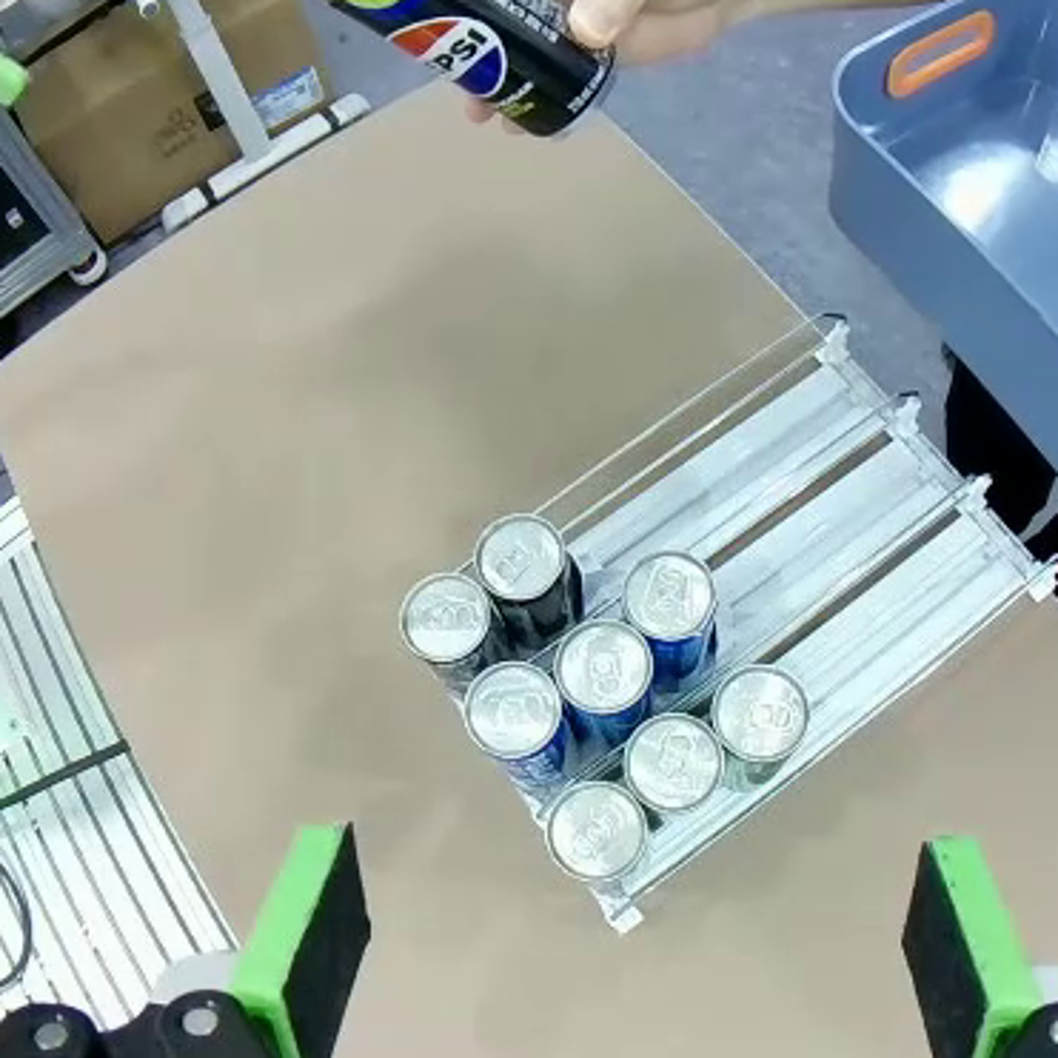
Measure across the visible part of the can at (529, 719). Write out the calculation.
Physical size ~ 4.7 cm
Edge pixels: (493, 757), (557, 692)
Apparent size = sqrt((557 - 493)**2 + (757 - 692)**2) = 91 px
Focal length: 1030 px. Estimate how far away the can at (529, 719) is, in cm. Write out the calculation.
Distance from the camera = focal length * physical size / apparent size = 1030 * 4.7 / 91 = 53.2 cm
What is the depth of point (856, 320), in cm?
177.5
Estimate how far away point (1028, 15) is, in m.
0.480
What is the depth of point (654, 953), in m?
0.617
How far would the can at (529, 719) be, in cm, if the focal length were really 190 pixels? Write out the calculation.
Distance from the camera = focal length * physical size / apparent size = 190 * 4.7 / 91 = 9.8 cm
